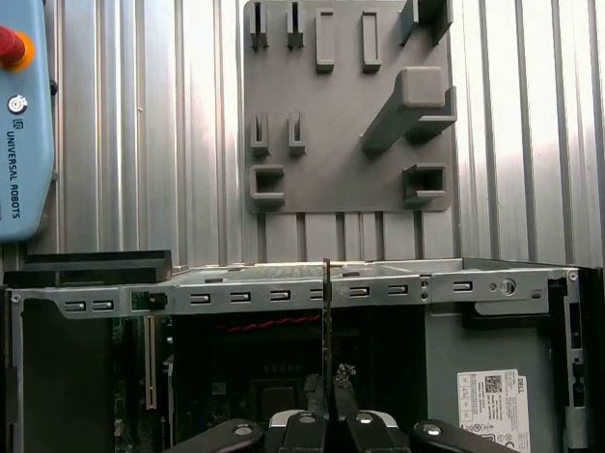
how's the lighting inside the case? Dim, mostly in deep shadow.
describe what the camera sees An open computer case sits on a ribbed metal surface below a grey plate with raised holders, with part of a light blue Universal Robots pendant at the left and gripper fingers at the bottom.
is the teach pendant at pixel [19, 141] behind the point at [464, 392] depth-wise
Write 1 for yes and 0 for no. 1
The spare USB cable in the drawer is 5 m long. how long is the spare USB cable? The spare USB cable is 5 m long.
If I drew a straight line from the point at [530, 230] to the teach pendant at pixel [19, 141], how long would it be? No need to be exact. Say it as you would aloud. fifty centimetres
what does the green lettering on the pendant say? The lettering is dark rather than green, and it reads UNIVERSAL ROBOTS.
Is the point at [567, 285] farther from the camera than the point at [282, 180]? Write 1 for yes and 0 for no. 0
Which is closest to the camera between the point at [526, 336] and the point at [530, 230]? the point at [526, 336]
